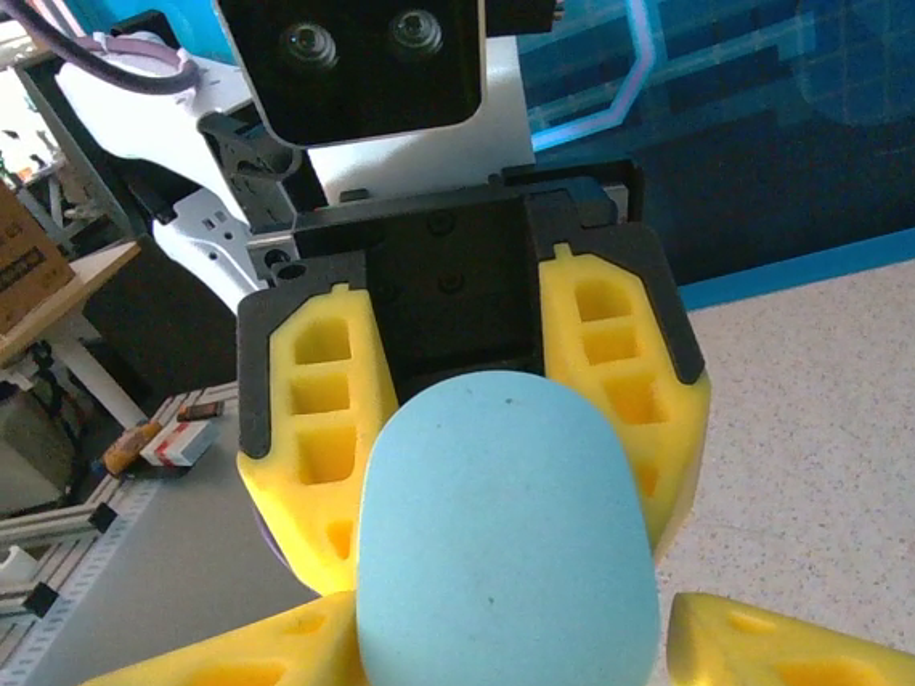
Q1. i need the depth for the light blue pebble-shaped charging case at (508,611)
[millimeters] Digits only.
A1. 78

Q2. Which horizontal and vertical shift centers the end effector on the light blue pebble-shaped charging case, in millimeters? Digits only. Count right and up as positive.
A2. [-2, +13]

